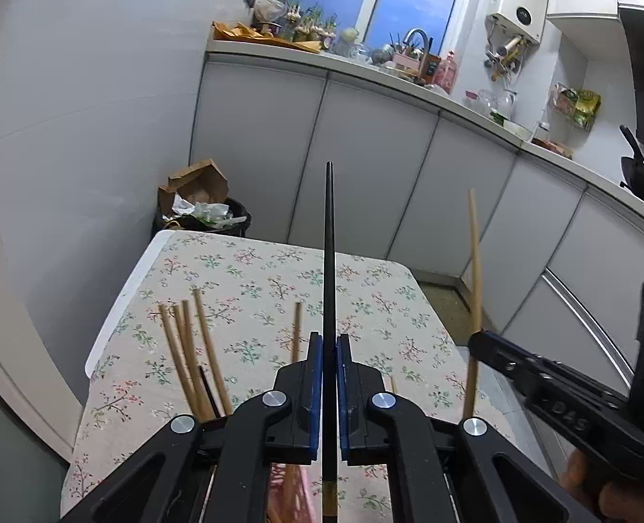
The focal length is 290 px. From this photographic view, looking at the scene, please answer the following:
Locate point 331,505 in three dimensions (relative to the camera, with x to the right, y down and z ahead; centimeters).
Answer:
(0.3, 9.4, 8.4)

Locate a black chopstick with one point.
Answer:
(330, 270)

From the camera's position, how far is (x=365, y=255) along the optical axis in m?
1.159

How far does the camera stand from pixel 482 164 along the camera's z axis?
974 mm

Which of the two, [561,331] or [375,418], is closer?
[375,418]

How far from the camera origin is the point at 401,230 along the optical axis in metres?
1.113

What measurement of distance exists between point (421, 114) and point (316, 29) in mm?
792

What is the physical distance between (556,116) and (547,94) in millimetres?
125

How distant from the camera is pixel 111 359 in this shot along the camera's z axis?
11.57 inches

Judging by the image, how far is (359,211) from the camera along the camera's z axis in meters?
1.056

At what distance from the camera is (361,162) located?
955 mm

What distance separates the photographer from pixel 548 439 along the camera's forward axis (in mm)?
591

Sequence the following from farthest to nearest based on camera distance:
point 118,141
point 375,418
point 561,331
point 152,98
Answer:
point 561,331 > point 152,98 > point 118,141 > point 375,418

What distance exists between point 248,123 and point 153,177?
362mm

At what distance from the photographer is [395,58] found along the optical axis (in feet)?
3.905

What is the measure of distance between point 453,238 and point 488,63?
1088 mm

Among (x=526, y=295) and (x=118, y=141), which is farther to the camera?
(x=526, y=295)

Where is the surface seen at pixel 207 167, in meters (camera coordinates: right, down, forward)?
(-0.339, -0.278, 0.790)
